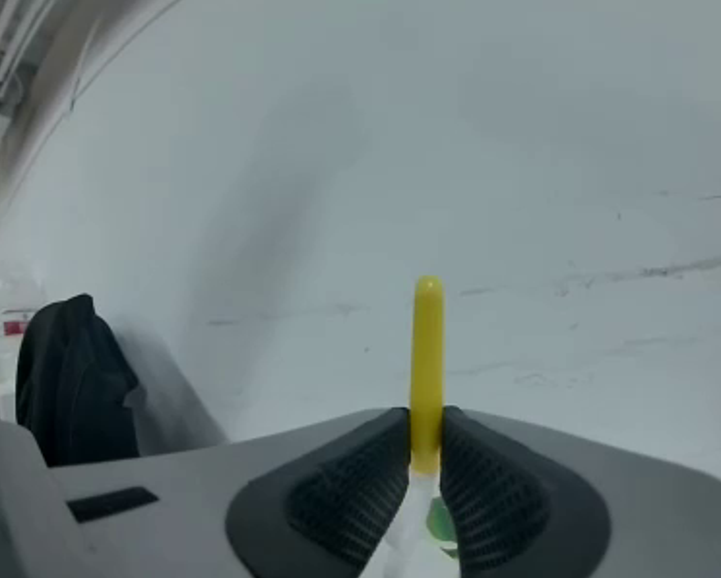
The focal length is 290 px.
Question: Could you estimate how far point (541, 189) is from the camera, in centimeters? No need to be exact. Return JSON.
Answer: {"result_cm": 34}

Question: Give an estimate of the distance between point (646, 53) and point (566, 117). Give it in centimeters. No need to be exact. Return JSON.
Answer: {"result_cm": 22}

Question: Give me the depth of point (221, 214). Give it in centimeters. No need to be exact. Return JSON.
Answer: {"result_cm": 56}

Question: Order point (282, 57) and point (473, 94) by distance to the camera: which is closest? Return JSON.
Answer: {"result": "point (473, 94)"}

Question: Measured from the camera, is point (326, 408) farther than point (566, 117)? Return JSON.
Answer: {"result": true}

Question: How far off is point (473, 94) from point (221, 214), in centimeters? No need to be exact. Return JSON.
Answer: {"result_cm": 51}

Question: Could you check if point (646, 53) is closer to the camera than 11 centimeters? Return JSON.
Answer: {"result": false}

